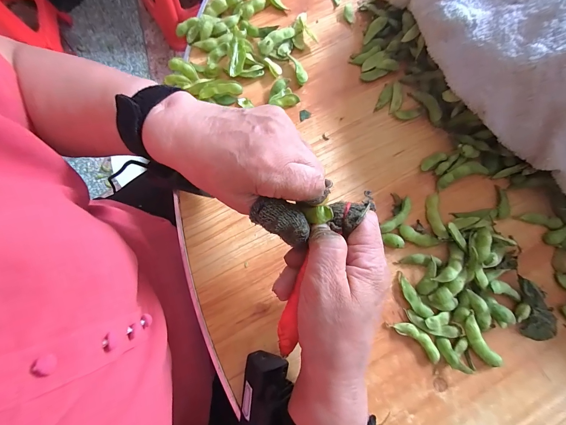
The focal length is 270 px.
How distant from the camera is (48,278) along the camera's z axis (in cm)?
15.8

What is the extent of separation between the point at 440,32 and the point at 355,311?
0.886 ft

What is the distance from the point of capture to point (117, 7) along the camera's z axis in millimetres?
1383

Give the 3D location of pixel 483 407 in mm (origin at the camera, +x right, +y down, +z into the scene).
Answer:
(185, 179, 250)

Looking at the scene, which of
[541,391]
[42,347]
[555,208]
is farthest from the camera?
[555,208]

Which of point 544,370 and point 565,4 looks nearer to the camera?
point 565,4

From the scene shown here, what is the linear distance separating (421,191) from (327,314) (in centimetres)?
19.6

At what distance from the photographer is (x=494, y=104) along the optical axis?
0.245 meters

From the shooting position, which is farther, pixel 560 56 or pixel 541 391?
pixel 541 391

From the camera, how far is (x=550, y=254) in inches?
10.97

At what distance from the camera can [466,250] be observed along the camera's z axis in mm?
267

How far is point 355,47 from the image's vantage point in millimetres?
328

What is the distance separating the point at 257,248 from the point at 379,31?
290 millimetres

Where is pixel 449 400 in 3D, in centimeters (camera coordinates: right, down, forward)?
(15.3, 17.4, 25.0)

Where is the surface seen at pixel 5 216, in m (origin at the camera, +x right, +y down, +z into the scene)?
(-0.164, 0.002, 0.161)

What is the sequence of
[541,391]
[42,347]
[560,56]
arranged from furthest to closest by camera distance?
[541,391] > [560,56] > [42,347]

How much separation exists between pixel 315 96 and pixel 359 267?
0.725ft

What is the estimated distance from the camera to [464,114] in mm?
284

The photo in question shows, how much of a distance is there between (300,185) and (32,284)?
0.165 meters

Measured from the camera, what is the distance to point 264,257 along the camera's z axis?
0.913ft

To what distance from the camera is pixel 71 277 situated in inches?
6.55

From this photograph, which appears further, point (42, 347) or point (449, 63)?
point (449, 63)

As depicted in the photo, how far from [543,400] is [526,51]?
0.308 m
